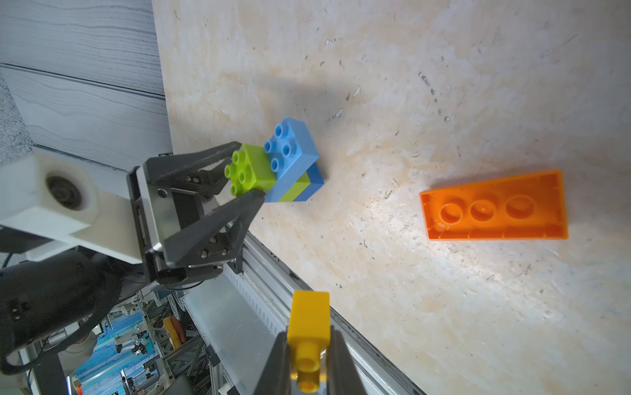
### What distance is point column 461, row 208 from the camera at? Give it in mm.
134

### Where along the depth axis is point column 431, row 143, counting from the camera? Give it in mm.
147

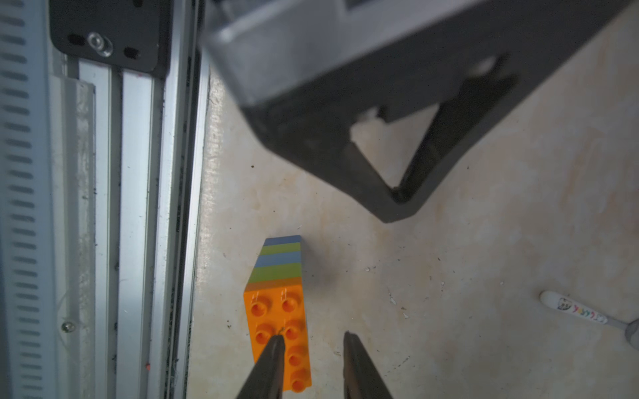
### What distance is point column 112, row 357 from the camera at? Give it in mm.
218

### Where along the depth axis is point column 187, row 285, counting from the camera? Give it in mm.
212

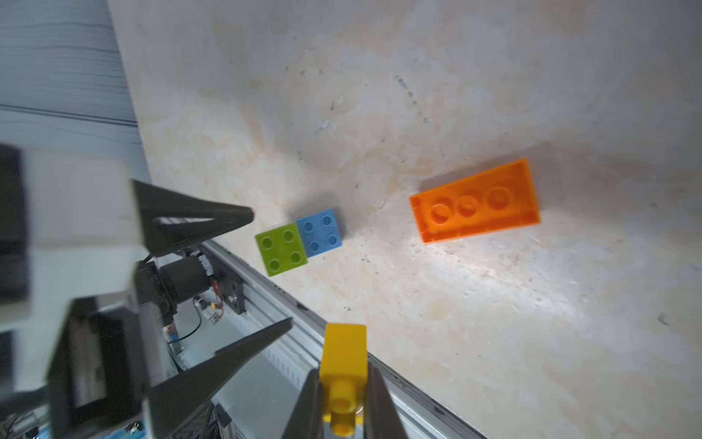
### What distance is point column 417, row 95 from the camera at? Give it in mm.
152

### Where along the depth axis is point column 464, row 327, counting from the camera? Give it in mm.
179

